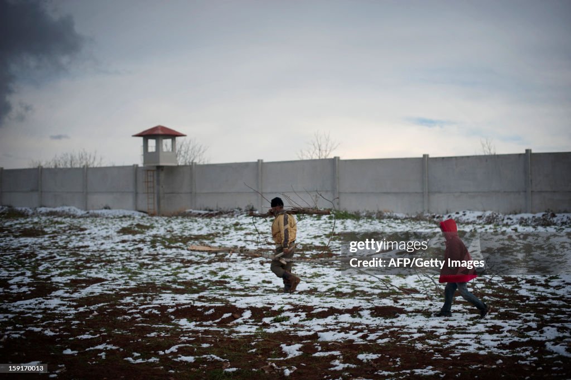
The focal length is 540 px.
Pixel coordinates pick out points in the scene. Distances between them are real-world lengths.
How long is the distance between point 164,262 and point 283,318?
7027 millimetres

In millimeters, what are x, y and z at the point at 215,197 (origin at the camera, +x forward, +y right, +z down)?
(27547, -3558, 369)

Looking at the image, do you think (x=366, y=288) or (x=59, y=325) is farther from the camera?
(x=366, y=288)

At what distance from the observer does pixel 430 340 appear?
639 centimetres

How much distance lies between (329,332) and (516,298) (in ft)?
12.5

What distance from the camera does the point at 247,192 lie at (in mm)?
26469

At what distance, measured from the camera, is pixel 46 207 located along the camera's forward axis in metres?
33.3

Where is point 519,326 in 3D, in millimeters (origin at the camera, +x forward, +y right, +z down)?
(6730, 2906, 1697)

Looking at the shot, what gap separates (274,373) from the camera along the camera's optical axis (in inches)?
220

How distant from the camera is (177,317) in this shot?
26.9 feet

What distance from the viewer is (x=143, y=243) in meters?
17.1

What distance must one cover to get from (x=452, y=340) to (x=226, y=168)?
21792 millimetres

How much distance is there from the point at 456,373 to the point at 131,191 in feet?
89.2

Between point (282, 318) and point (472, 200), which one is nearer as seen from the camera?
point (282, 318)

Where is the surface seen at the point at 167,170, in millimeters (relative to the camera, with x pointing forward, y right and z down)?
(29344, -6418, -1057)

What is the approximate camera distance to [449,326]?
22.9 ft

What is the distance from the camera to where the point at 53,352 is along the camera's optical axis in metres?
6.29

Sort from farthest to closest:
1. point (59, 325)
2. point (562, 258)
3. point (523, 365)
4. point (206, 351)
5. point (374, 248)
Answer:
point (374, 248) > point (562, 258) > point (59, 325) > point (206, 351) > point (523, 365)

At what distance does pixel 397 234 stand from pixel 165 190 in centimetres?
1581

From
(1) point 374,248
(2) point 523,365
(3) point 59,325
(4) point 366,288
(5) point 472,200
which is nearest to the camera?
(2) point 523,365

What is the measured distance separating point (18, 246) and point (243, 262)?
7.30 m

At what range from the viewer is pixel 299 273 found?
1226 centimetres

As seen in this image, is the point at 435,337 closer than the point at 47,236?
Yes
